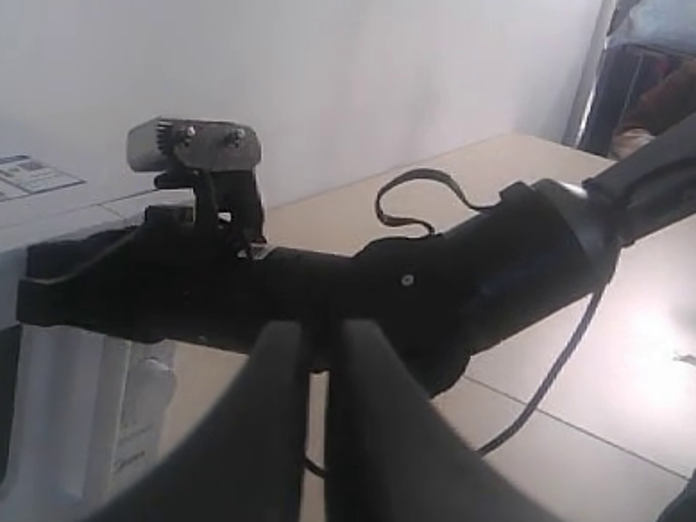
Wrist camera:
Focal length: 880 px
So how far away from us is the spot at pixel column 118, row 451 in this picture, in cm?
66.5
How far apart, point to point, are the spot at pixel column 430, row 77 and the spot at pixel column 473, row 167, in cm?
26.7
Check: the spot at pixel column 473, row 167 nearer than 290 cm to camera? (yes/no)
Yes
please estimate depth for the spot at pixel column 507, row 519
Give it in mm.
71
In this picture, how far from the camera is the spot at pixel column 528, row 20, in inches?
77.9
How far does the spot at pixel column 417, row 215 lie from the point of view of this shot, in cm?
148.3
